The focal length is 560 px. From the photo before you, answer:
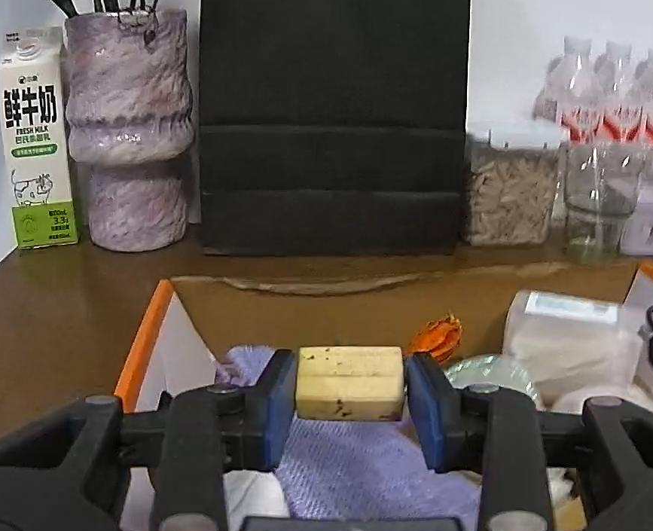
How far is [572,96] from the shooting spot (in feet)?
1.908

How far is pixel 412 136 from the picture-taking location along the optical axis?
20.57 inches

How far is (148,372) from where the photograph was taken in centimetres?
26.3

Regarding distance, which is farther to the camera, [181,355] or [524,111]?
[524,111]

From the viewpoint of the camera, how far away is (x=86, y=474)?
7.2cm

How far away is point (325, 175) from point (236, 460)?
1.490 ft

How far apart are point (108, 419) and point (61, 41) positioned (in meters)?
0.551

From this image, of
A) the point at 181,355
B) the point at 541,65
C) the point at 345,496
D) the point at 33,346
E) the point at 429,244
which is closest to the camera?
the point at 345,496

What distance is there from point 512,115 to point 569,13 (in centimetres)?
14.8

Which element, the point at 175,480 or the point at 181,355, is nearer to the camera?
the point at 175,480

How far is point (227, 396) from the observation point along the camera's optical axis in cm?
10.6

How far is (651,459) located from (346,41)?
1.567 ft

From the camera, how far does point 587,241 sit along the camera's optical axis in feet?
1.811

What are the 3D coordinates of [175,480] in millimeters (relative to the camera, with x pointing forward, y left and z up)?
(73, 21, -30)

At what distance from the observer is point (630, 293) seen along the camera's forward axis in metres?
0.370

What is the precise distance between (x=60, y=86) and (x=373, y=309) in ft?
1.319

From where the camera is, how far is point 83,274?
51.4cm

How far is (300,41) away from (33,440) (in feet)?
1.553

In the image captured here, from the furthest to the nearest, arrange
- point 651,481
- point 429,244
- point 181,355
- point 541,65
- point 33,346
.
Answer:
1. point 541,65
2. point 429,244
3. point 33,346
4. point 181,355
5. point 651,481

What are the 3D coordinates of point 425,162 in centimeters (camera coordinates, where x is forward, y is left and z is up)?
(53.1, -9.6, 9.9)

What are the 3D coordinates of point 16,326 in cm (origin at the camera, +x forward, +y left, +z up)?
(41.8, 25.9, -5.4)

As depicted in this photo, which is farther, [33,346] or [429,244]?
[429,244]

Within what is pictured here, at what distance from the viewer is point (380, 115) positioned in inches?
20.31
